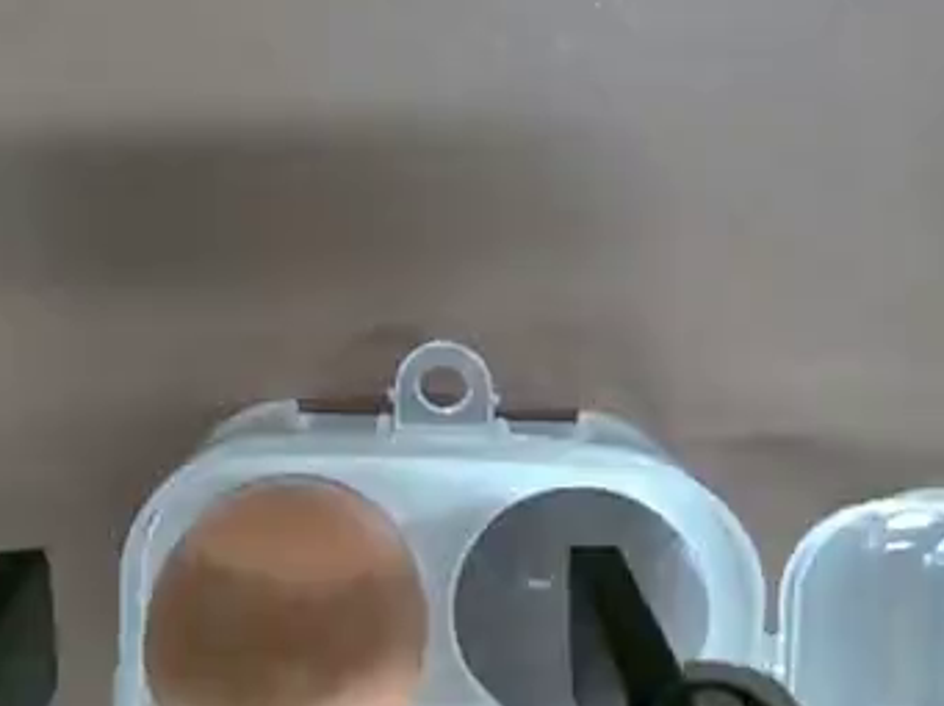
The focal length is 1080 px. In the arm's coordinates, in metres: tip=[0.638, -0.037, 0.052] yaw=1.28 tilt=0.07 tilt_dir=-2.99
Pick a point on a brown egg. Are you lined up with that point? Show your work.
Brown egg: pixel (294, 596)
Spot straight below the gripper: (320, 564)
Error right in the image ≈ -0.004 m
Error up in the image ≈ -0.004 m
Image right, in the arm's axes = (cos(yaw), sin(yaw)) = (cos(1.28), sin(1.28)) = (0.287, 0.958)
Image up, in the arm's axes = (-sin(yaw), cos(yaw)) = (-0.958, 0.287)
Move = error right · image right + error up · image up = -0.004 · (0.287, 0.958) + (-0.004) · (-0.958, 0.287) = (0.003, -0.005) m
New position = tip + move = (0.638, -0.037) + (0.003, -0.005) = (0.641, -0.042) m
Length of the move = √(0.003² + (-0.005)²) = 0.006 m
Lined up (within 0.02 m)? 0.006 < 0.02, so yes
